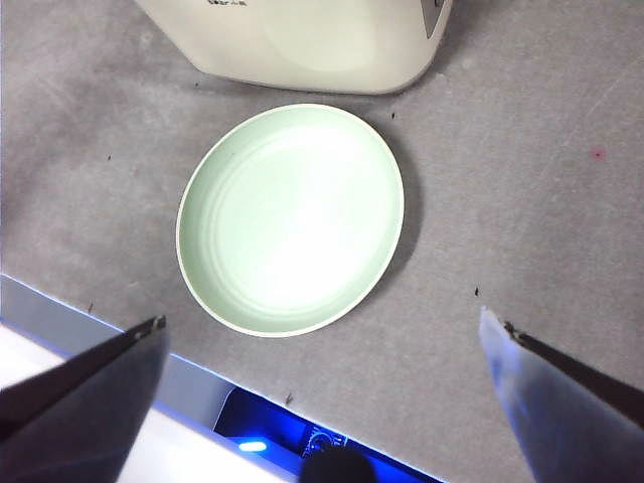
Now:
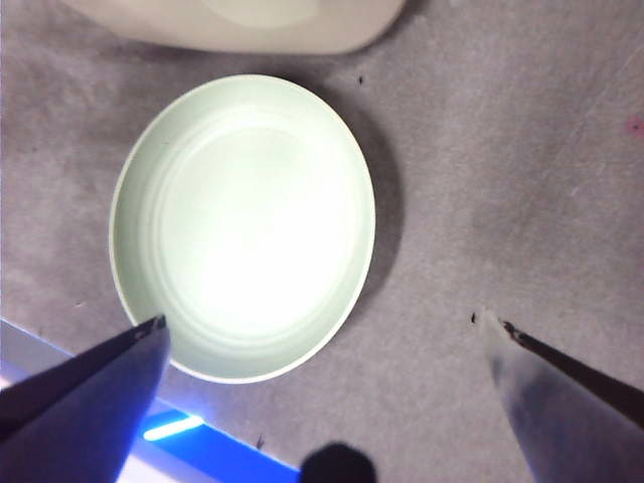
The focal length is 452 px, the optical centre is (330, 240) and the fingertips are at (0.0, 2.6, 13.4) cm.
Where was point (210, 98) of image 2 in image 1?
[275, 120]
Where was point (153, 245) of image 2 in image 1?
[210, 233]
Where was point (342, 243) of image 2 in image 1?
[373, 233]
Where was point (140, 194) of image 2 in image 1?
[208, 190]
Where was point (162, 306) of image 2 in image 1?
[214, 282]
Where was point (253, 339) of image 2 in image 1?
[291, 309]
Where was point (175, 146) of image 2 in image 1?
[240, 156]
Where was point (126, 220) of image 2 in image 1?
[193, 209]
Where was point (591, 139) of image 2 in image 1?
[566, 162]
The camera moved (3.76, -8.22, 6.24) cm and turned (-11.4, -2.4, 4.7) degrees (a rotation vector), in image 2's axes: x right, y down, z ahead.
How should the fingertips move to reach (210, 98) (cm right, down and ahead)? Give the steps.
Same point in image 1: (275, 120)
Lens distortion: small
Without the rotation = (275, 120) rotated by (11.4, 2.4, -4.7) degrees = (277, 23)
Parallax in y = 23 − 98 = -75 px
Pixels from centre = 23 − 240 = -217 px
Depth = (focal length × move down − pixels from centre × move ahead) ÷ parallax = (452 × (-8.22) − (-217) × 6.24) ÷ (-75) = (-3715.44 − (-1354.08)) ÷ (-75) = -2361.36 ÷ (-75) = 31.5 cm
Right of the camera = (x − centre x) × depth ÷ focal length = (210 − 330) × 31.5 ÷ 452 = -8.4 cm
Down from the camera = (y − centre y) × depth ÷ focal length = (98 − 240) × 31.5 ÷ 452 = -9.9 cm
From the fingertips = (right, down, depth) − fingertips = (-8.4, -9.9, 31.5) − (0.0, 2.6, 13.4) = (-8.4, -12.5, 18.1) cm
Would closing now pinch that exact spot? no
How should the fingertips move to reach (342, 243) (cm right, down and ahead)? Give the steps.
Same point in image 1: (373, 233)
Lens distortion: small
Without the rotation = (373, 233) rotated by (11.4, 2.4, -4.7) degrees = (389, 137)
Parallax in y = 137 − 243 = -106 px
Pixels from centre = 137 − 240 = -103 px
Depth = (focal length × move down − pixels from centre × move ahead) ÷ parallax = (452 × (-8.22) − (-103) × 6.24) ÷ (-106) = (-3715.44 − (-642.72)) ÷ (-106) = -3072.72 ÷ (-106) = 29.0 cm
Right of the camera = (x − centre x) × depth ÷ focal length = (342 − 330) × 29.0 ÷ 452 = 0.8 cm
Down from the camera = (y − centre y) × depth ÷ focal length = (243 − 240) × 29.0 ÷ 452 = 0.2 cm
From the fingertips = (right, down, depth) − fingertips = (0.8, 0.2, 29.0) − (0.0, 2.6, 13.4) = (0.8, -2.4, 15.6) cm
Would closing now pinch that exact spot? no
